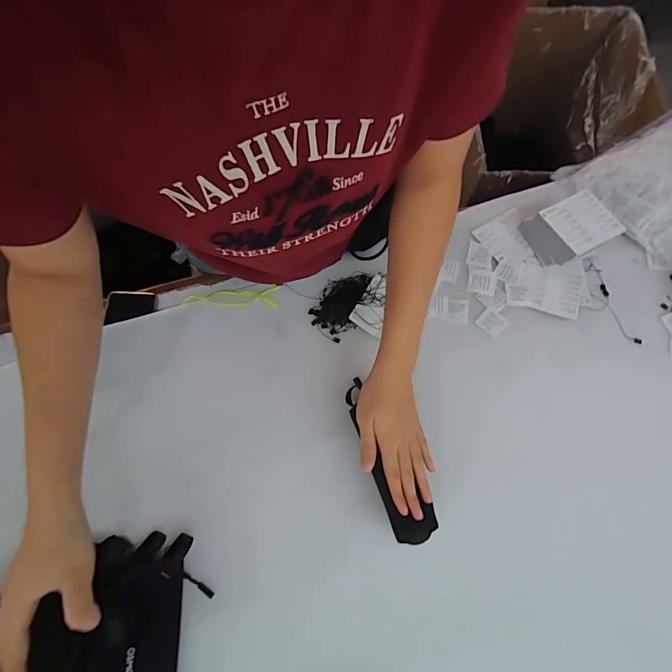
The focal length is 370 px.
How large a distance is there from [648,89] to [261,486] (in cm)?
136.9

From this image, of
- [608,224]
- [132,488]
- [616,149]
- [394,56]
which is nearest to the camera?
[394,56]

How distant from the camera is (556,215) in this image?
0.60 metres

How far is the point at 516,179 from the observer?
91.8cm

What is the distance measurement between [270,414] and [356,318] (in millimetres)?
212

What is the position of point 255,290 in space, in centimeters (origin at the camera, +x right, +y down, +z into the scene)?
(-13.0, -7.2, 59.8)

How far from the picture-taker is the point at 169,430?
526 mm

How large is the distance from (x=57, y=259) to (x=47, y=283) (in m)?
0.03

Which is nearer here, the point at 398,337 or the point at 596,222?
the point at 398,337

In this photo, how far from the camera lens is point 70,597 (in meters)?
0.27

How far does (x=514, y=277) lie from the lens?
0.61 metres

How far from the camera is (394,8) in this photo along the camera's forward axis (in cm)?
22.1

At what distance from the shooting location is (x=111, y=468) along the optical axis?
1.535 feet

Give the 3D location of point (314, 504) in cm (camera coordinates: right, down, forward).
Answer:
(-3.6, 27.4, 58.4)

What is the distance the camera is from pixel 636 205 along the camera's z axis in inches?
24.51

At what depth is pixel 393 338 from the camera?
17.00 inches

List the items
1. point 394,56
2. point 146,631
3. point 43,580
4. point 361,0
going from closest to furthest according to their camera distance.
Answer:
1. point 361,0
2. point 394,56
3. point 43,580
4. point 146,631

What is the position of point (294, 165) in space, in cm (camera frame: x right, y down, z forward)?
(-3.1, -12.4, 27.9)

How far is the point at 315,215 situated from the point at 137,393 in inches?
14.77

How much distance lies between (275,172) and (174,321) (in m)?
0.36

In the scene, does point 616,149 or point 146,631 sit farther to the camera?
point 616,149

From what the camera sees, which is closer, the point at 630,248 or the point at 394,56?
the point at 394,56
